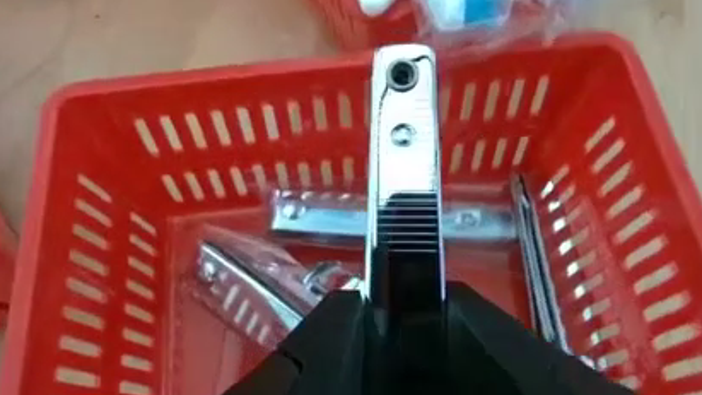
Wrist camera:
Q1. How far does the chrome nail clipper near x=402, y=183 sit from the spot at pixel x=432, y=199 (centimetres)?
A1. 0.6 centimetres

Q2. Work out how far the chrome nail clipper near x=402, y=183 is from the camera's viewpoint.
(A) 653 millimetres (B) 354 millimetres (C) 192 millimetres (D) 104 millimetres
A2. D

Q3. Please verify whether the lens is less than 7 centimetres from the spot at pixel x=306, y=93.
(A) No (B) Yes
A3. A

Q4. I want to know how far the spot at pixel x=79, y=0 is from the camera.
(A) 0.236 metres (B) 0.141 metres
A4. A

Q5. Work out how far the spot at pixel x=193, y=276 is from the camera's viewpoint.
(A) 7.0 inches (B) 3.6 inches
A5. A

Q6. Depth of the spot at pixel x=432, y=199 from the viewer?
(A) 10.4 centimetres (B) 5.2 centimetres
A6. A

